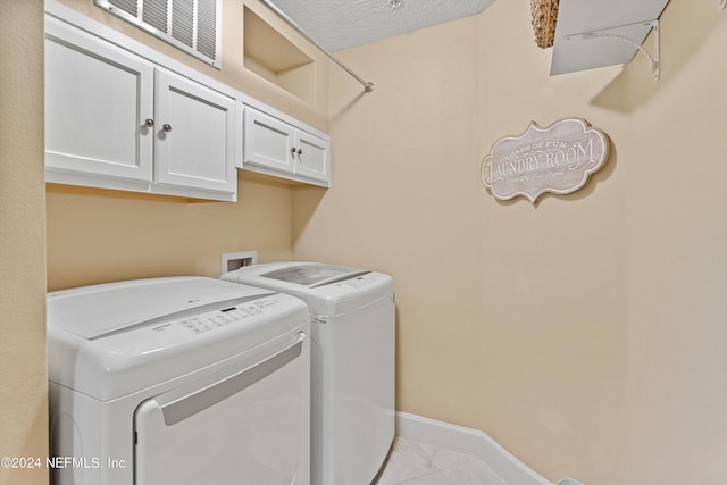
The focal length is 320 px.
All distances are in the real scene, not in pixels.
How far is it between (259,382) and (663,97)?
1607 millimetres

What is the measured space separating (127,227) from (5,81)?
0.97 meters

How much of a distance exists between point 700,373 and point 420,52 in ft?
6.68

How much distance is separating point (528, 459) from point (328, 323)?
4.19 feet

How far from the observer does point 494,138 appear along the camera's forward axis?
5.89 feet

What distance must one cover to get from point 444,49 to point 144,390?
2.21 meters

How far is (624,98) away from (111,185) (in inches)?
79.1

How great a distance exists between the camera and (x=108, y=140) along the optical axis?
109 centimetres

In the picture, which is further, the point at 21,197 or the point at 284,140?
the point at 284,140

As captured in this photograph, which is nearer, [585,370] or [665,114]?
[665,114]

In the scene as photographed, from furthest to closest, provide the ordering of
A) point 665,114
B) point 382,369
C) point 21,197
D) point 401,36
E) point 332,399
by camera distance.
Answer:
point 401,36 > point 382,369 > point 332,399 > point 665,114 > point 21,197

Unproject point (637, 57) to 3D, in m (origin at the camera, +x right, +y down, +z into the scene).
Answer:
(1.06, -0.72, 1.25)

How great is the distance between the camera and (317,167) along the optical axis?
221 cm

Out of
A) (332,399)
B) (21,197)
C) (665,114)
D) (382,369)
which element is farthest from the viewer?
(382,369)

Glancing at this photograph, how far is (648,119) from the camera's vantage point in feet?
3.84

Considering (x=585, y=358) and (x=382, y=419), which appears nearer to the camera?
(x=585, y=358)

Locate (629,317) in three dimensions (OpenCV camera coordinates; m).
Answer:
(1.08, 0.30, 1.30)

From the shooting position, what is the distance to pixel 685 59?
945mm

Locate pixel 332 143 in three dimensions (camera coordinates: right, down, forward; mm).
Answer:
(-227, -719, 2346)

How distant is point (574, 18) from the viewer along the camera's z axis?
41.9 inches

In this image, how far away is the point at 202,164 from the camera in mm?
1422

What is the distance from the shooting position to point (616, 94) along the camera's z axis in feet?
4.48

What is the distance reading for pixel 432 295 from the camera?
6.66 feet
